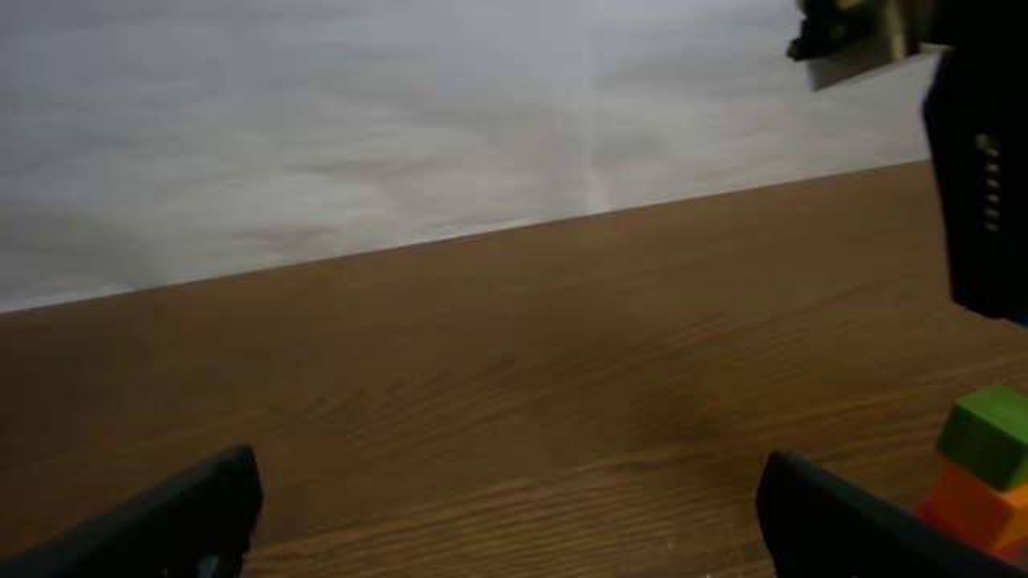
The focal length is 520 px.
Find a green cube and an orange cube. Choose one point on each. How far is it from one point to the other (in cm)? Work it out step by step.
Green cube: at (983, 440), depth: about 21.4 cm
Orange cube: at (983, 512), depth: about 22.3 cm
Offset in the image plane: about 3.4 cm
Depth offset = 22.3 - 21.4 = 0.9 cm
Straight-line distance = sqrt(offset in the image plane^2 + depth offset^2) = sqrt(3.4^2 + 0.9^2) = 3.5 cm
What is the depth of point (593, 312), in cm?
47.3
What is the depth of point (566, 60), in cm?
58.2
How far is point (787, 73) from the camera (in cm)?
64.6
